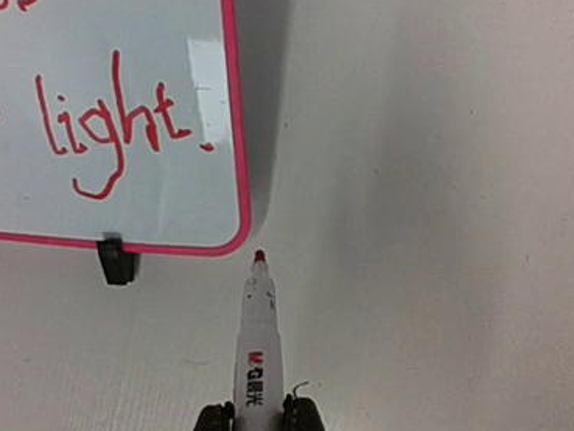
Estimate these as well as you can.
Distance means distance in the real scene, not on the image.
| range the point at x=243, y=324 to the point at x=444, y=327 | 22 centimetres |
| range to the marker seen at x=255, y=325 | 12 centimetres |
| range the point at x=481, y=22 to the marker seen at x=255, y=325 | 32 centimetres |
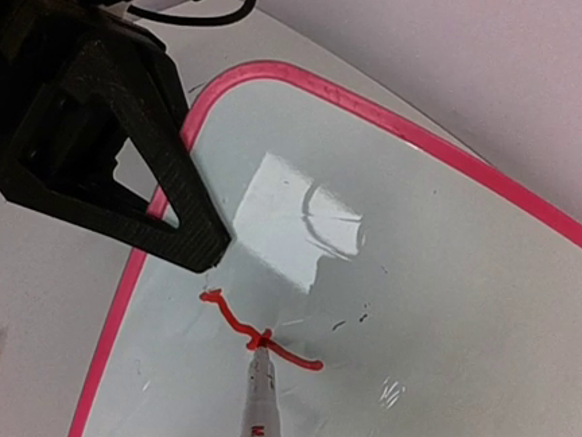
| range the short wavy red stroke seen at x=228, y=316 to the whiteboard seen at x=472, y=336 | 8 centimetres |
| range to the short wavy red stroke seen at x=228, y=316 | 16 centimetres |
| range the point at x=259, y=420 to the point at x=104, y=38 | 12 centimetres |
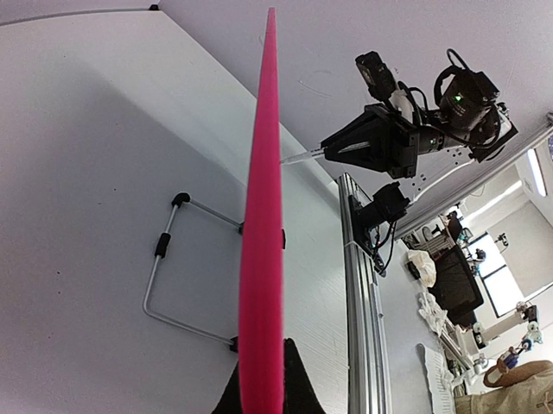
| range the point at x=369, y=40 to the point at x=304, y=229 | 52 centimetres |
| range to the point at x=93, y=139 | 29 centimetres |
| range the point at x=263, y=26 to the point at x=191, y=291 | 68 centimetres |
